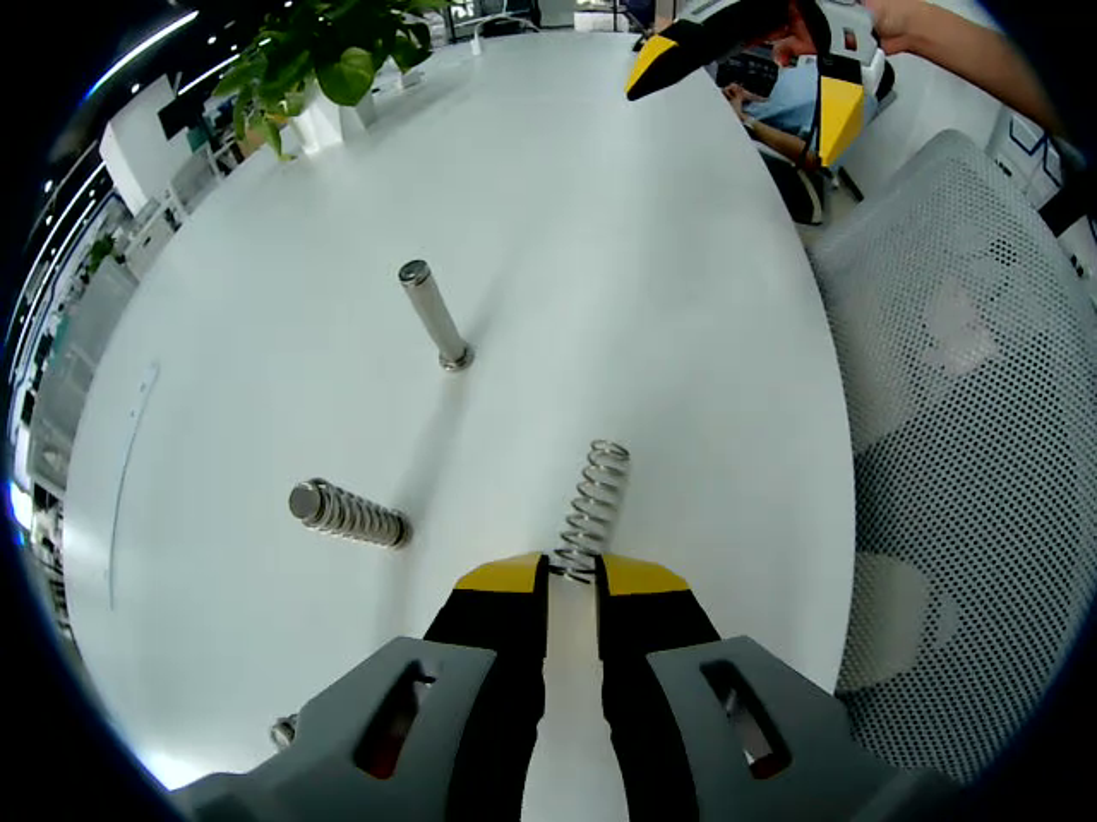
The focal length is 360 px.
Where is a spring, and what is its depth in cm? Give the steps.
Location: (595, 509)
Endpoints: (571, 503), (615, 519)
Apparent size = √((615 − 571)² + (519 − 503)²) = 47 px
Physical size ≈ 1.8 cm
Depth = focal length × physical size ÷ apparent size = 360 × 1.8 ÷ 47 = 13.8 cm
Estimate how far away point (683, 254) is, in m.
0.191
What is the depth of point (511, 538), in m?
0.129
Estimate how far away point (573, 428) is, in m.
0.147
